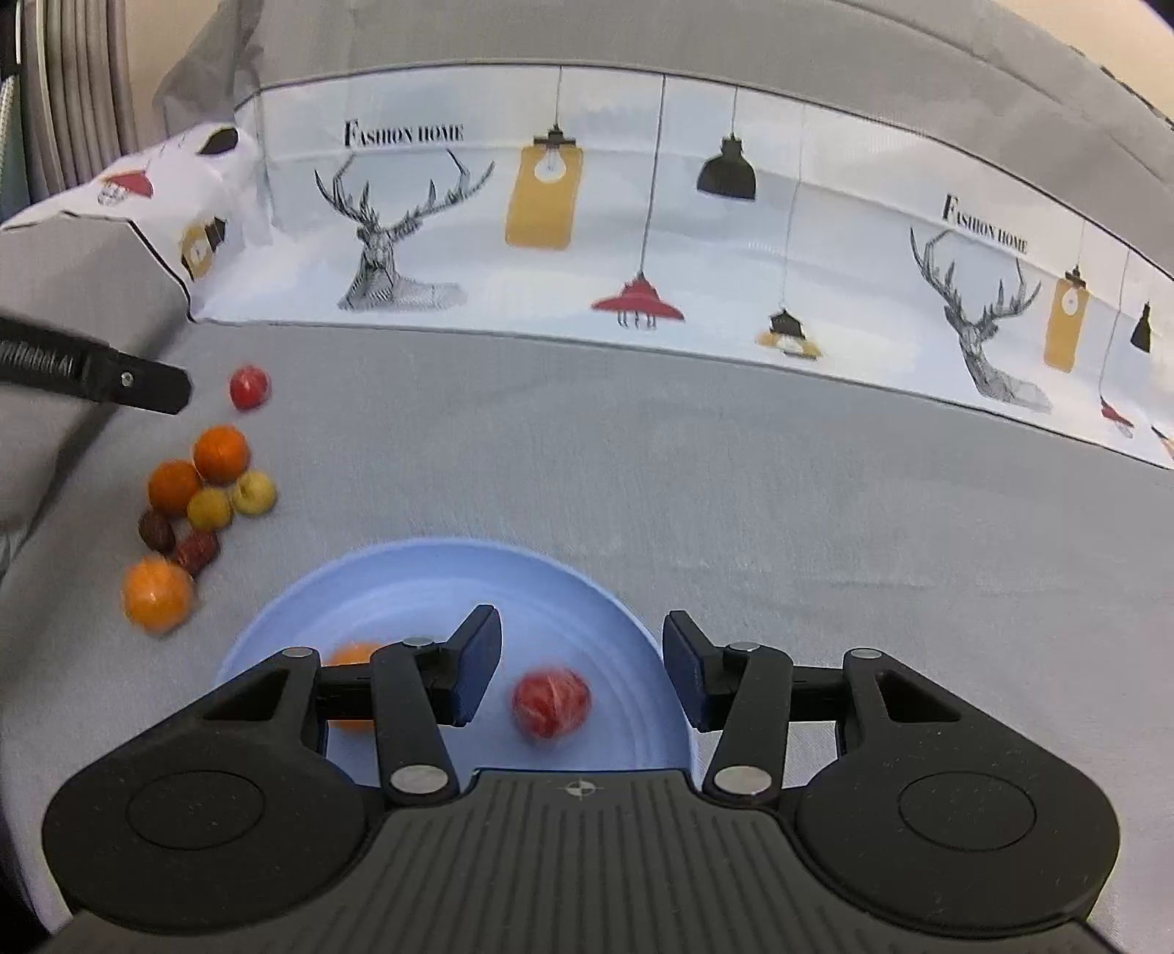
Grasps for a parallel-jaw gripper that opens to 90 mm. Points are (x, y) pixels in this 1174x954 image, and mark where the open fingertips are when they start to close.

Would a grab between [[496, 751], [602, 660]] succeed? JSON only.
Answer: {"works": true}

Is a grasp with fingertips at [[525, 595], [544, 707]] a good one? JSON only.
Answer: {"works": false, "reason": "finger_hits_object"}

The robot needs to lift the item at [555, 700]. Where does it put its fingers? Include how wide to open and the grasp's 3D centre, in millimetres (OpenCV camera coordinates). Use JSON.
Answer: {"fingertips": [[487, 708], [613, 710]], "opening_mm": 53, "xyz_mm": [-13, 91, 216]}

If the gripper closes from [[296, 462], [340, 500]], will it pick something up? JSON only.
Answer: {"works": false, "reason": "misses"}

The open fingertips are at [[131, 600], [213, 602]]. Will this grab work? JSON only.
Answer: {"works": true}

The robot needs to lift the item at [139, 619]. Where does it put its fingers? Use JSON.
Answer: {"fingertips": [[134, 643], [235, 539]]}

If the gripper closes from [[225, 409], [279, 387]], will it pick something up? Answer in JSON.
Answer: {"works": true}

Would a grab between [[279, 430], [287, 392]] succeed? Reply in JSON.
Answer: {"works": false, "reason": "misses"}

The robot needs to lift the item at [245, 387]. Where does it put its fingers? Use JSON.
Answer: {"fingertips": [[211, 408], [294, 387]]}

